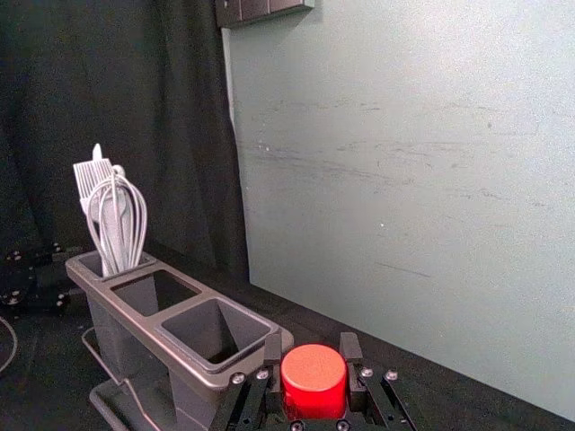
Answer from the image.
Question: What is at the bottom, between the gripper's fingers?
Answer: It is a round red object that looks like a cap or lid.

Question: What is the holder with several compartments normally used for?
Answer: It is normally used for keeping small items sorted and upright.

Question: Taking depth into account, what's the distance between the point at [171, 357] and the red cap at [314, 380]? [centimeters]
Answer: 10.0 cm.

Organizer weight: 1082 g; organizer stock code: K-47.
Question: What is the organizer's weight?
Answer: 1082 g

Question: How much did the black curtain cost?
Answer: The photo can't tell us what the curtain cost.

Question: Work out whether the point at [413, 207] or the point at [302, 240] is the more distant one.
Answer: The point at [302, 240].

